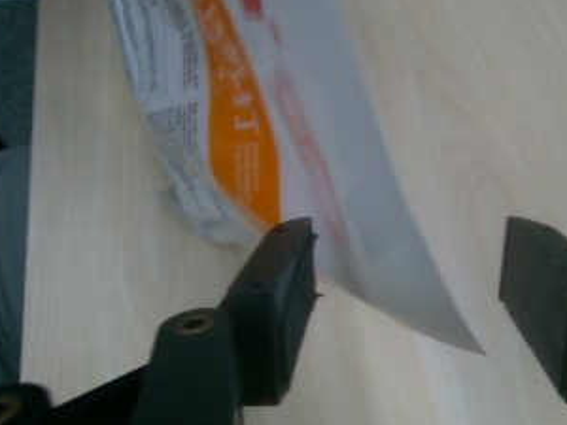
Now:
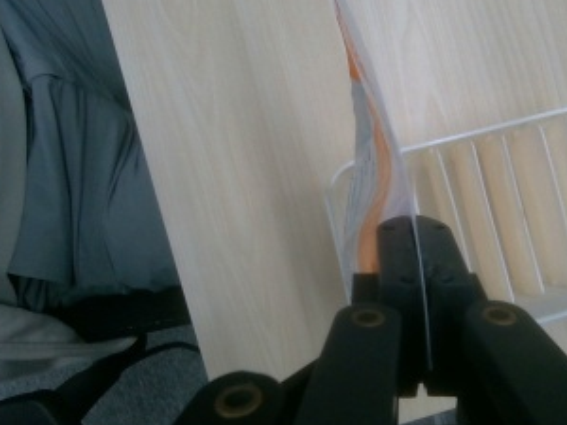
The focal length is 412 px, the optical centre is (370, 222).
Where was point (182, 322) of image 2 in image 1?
out of view
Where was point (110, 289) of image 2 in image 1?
out of view
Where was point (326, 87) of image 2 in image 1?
out of view
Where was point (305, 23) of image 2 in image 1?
[362, 307]
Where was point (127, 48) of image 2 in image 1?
[51, 349]
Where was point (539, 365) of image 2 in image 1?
on the gripper
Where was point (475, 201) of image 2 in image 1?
out of view
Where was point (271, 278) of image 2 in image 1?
out of view
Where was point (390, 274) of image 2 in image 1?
on the gripper
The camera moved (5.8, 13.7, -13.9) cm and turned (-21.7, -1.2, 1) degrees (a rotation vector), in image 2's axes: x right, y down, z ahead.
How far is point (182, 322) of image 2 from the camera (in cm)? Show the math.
Same point in image 1: out of view, so can't triangulate
Depth ≈ 50.6 cm
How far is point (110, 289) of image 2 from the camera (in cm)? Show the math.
Same point in image 1: out of view, so can't triangulate
Depth ≈ 45.7 cm
